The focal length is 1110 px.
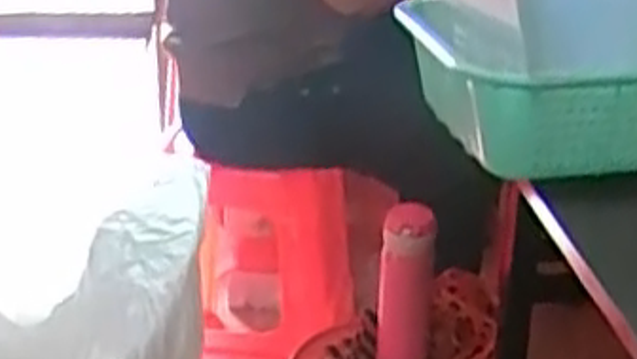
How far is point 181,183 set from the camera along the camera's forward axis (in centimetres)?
98.5

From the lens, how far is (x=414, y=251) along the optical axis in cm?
124.7

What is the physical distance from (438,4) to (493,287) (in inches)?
15.14

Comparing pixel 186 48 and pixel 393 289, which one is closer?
pixel 393 289

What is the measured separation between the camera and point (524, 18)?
932mm

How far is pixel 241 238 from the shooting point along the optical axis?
6.157ft

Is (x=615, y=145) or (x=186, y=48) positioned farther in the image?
(x=186, y=48)

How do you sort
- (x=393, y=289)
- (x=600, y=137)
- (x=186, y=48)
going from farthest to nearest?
(x=186, y=48) > (x=393, y=289) > (x=600, y=137)

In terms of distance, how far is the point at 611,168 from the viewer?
0.933 m

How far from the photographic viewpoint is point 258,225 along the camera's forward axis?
1835mm

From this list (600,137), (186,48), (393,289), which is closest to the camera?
(600,137)

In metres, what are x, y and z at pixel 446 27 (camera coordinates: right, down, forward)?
(0.125, -0.148, 1.086)

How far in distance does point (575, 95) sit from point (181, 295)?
36.2cm

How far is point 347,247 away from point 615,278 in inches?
35.73

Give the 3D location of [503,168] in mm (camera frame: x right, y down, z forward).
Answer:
(156, -10, 934)

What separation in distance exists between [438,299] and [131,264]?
0.426 metres

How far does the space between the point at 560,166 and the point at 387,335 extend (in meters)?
0.462

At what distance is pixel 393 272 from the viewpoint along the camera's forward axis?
1265 millimetres

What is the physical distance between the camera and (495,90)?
0.869 metres

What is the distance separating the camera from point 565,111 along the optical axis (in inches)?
34.62

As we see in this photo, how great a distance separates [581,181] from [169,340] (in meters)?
0.363

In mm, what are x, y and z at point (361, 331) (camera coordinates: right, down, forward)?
(52, 184, 1347)
